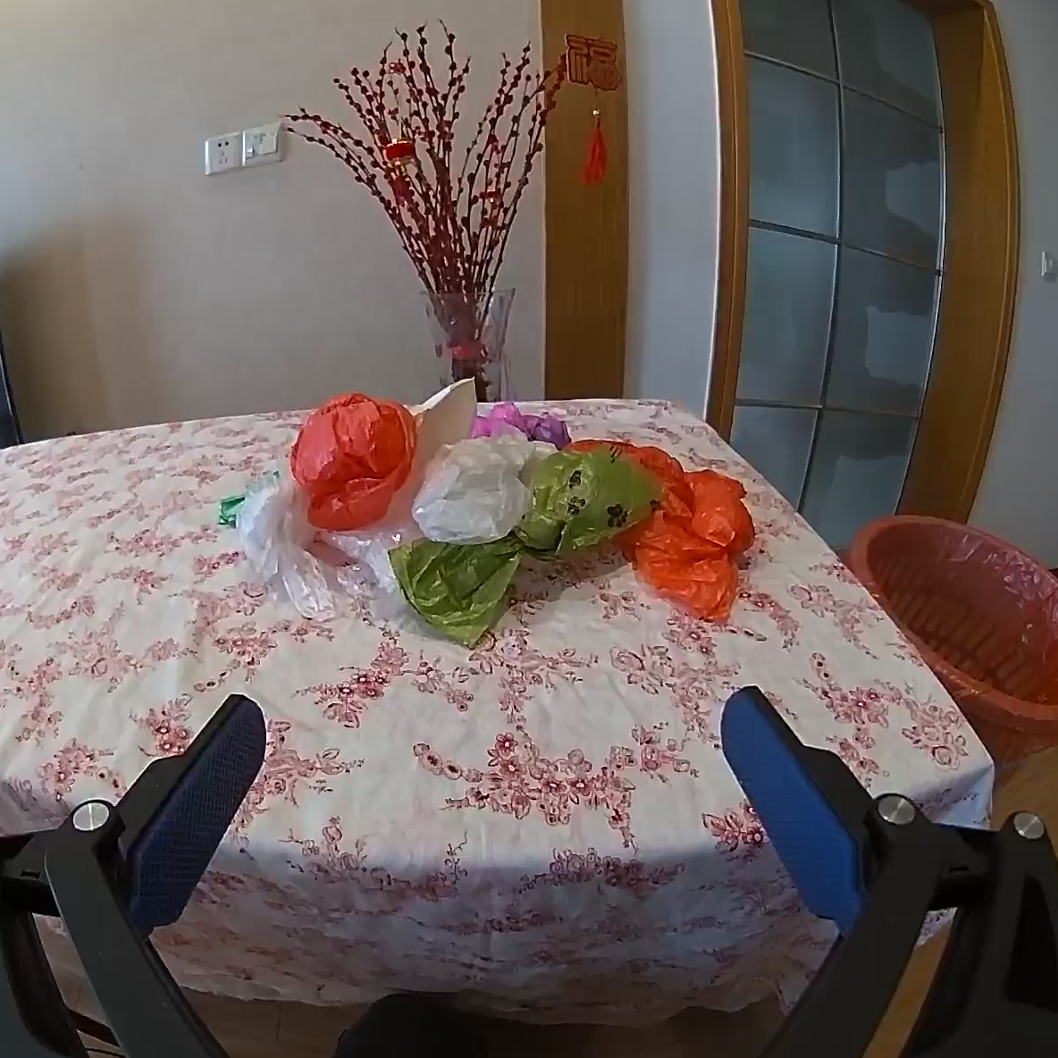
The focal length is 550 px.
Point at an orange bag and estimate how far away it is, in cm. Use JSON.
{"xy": [355, 443], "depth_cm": 31.3}
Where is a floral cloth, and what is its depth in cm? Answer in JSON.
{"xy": [524, 823], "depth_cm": 19.4}
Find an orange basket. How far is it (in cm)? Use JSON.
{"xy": [931, 568], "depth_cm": 43.3}
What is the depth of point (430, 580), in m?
0.31
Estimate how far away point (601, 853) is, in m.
0.18
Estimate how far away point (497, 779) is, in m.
0.21
